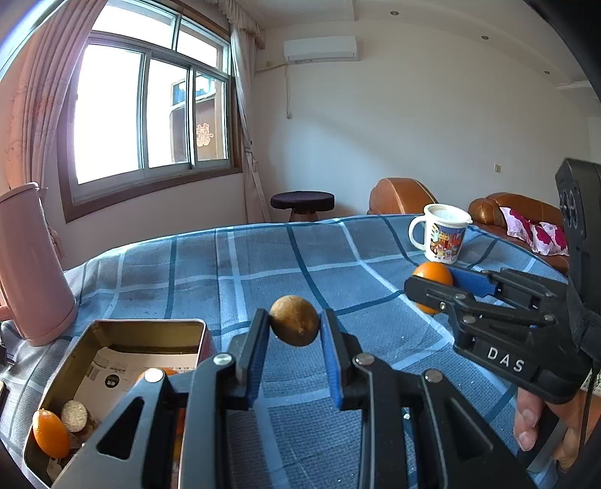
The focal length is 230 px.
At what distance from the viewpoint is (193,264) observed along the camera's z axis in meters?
0.339

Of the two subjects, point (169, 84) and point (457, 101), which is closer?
point (169, 84)

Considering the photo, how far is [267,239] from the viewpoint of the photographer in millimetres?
387

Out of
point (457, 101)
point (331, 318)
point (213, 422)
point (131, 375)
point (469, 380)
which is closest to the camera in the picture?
point (213, 422)

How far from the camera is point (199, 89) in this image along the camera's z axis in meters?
1.492

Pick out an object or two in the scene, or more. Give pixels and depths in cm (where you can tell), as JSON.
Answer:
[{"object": "small orange fruit", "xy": [51, 436]}, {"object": "brown round fruit", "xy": [295, 321], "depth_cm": 11.2}, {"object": "table", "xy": [263, 263], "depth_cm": 35.6}, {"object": "open metal tin", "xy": [113, 331], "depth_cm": 18.0}, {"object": "dark stool", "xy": [302, 201], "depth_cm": 198.0}]

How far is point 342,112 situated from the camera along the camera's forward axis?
6.677 feet

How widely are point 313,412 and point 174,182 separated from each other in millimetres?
1585

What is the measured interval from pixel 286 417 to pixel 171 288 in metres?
0.248

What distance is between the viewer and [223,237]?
14.96 inches

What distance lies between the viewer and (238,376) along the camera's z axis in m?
0.072

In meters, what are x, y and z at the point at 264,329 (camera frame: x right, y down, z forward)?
(-0.014, 0.034, 0.103)

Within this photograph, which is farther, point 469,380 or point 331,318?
point 469,380

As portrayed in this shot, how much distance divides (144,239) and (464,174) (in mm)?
3034

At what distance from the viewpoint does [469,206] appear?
1.980 m

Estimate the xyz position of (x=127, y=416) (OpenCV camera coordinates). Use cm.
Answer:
(-5.3, 5.0, 4.5)

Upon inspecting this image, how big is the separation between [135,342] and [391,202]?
146.5cm

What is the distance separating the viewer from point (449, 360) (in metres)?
0.176
